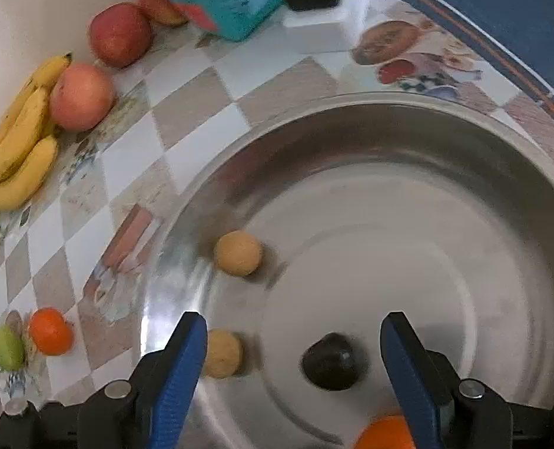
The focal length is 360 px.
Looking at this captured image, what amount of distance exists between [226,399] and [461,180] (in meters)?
0.170

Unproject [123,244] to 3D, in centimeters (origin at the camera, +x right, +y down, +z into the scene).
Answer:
(-11.7, 1.5, 25.7)

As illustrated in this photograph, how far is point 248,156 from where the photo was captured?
19.5 cm

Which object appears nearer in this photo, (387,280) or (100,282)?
(387,280)

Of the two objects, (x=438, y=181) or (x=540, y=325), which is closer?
(x=540, y=325)

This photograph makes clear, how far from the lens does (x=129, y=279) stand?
24.3 cm

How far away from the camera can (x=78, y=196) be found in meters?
0.305

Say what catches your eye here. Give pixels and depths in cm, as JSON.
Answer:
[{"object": "white block", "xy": [326, 30], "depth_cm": 21.8}, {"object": "steel bowl", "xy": [552, 199], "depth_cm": 12.1}]

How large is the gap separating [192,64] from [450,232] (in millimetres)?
257

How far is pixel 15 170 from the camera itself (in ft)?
1.103

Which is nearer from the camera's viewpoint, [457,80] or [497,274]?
[497,274]

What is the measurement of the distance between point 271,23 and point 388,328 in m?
0.272

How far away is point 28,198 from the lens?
1.172ft

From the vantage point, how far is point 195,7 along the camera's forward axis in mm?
250

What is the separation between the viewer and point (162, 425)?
0.070m

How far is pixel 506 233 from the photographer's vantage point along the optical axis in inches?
5.77

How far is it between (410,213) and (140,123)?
9.48 inches

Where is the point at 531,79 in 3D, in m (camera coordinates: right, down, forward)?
(0.153, -0.089, 0.166)
